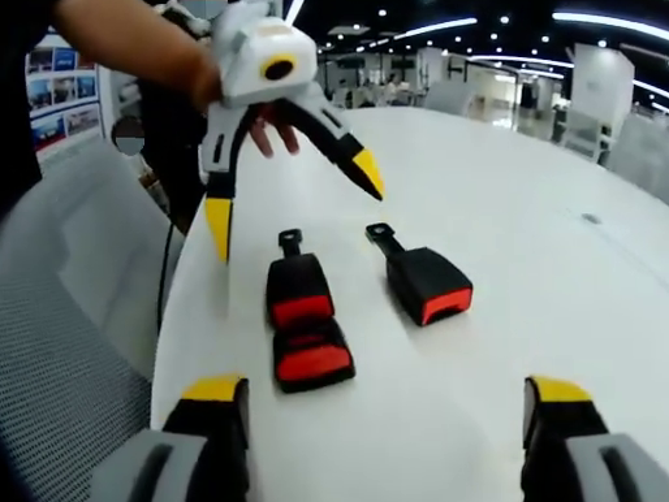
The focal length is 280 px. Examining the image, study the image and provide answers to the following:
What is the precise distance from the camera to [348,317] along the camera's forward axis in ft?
0.71

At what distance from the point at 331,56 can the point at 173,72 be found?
671.5cm

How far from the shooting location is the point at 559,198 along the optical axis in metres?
0.38

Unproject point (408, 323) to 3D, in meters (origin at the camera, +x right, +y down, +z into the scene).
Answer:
(0.056, 0.056, 0.203)

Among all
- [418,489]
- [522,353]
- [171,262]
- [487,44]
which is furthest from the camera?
[487,44]

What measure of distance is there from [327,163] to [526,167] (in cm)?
47.5

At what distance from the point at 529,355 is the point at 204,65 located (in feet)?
1.21

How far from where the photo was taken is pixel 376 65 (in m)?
5.27

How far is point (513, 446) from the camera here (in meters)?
0.11

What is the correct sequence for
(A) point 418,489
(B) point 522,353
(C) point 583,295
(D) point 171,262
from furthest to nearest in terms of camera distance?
(D) point 171,262 → (C) point 583,295 → (B) point 522,353 → (A) point 418,489

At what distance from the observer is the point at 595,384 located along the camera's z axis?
0.12 meters

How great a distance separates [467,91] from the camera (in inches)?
48.47

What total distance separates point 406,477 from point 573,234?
37.6cm

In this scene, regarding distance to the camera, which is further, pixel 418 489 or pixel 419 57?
pixel 419 57

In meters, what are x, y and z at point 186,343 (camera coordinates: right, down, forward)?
(-0.130, 0.077, 0.203)

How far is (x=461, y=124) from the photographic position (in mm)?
1032

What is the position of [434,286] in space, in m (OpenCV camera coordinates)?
(0.073, 0.026, 0.191)

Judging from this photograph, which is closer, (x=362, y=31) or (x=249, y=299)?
(x=249, y=299)

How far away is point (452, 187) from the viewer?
0.42 m

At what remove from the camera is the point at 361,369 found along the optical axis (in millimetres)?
174

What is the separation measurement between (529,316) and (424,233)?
0.507ft

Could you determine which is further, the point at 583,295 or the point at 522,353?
the point at 583,295

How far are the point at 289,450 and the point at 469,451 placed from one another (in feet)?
0.35
